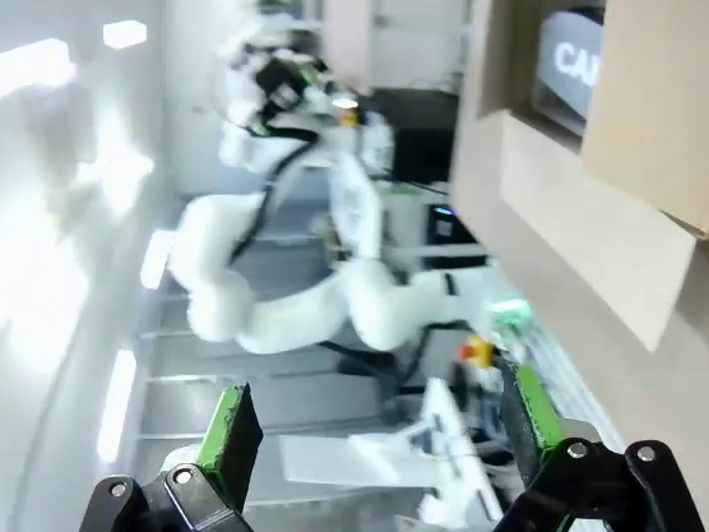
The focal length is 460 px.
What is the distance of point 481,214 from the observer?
0.899 meters

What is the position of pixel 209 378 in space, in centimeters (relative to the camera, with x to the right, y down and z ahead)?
(-112.6, 86.6, 342.1)

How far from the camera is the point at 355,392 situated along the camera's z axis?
351.4 centimetres

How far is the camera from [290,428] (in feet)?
10.529

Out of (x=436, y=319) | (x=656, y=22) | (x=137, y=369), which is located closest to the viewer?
(x=656, y=22)

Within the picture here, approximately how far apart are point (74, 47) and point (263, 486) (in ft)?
10.854

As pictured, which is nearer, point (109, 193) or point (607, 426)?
point (607, 426)

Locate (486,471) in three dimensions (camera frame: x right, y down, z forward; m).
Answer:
(0.345, 0.535, 1.099)

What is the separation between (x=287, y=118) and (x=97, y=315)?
2725 millimetres

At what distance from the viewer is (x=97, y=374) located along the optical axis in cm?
266.6

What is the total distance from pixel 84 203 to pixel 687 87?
3280mm

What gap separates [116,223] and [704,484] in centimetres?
372.8

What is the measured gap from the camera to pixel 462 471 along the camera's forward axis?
3.548ft

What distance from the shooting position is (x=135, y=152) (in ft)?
12.604

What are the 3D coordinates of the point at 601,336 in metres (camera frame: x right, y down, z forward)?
(0.330, 0.092, 0.557)

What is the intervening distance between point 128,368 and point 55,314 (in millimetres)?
933

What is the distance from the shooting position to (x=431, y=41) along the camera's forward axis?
10.454 feet

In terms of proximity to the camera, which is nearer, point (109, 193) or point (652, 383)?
point (652, 383)

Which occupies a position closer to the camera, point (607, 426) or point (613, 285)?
point (613, 285)

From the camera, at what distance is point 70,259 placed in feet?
8.306

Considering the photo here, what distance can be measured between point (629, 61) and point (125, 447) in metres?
3.437

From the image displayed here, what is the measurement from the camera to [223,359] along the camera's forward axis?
3.652 m

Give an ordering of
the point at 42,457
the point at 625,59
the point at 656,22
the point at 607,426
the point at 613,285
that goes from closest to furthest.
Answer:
the point at 656,22, the point at 625,59, the point at 613,285, the point at 607,426, the point at 42,457
